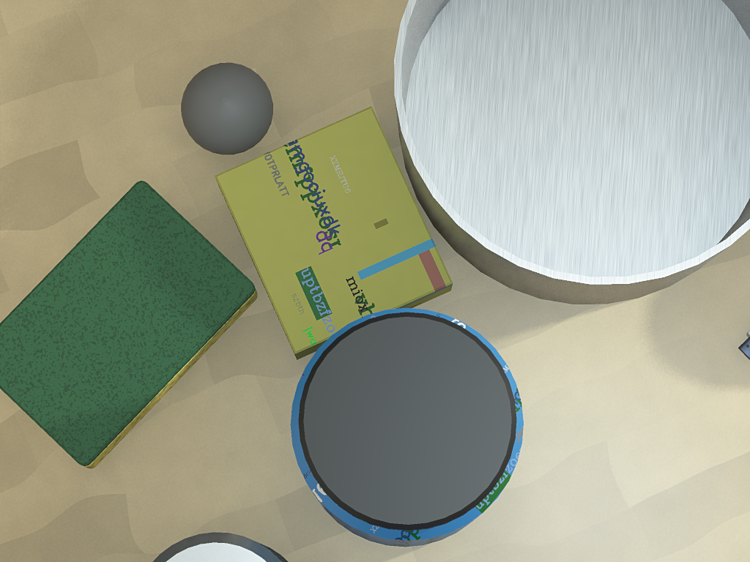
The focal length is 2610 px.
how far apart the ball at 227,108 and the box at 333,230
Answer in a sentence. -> Measured in 3D, the distance from the ball at 227,108 to the box at 333,230 is 6.8 cm.
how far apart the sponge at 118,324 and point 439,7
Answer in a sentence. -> Measured in 3D, the distance from the sponge at 118,324 to point 439,7 is 19.7 cm.
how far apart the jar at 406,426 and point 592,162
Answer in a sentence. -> Measured in 3D, the distance from the jar at 406,426 to point 592,162 is 21.0 cm.
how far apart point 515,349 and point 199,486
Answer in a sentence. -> Measured in 3D, the distance from point 515,349 to point 199,486 is 14.9 cm.
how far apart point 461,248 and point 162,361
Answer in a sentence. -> Measured in 3D, the distance from point 461,248 to point 162,361 is 13.6 cm.
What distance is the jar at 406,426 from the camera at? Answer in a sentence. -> Relative to the camera, the jar at 406,426 sits at a depth of 97.8 cm.
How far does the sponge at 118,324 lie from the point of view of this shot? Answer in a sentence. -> Seen from the camera, the sponge at 118,324 lies at a depth of 110.6 cm.
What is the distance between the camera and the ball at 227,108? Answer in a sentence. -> The z-distance from the camera to the ball at 227,108 is 110.7 cm.
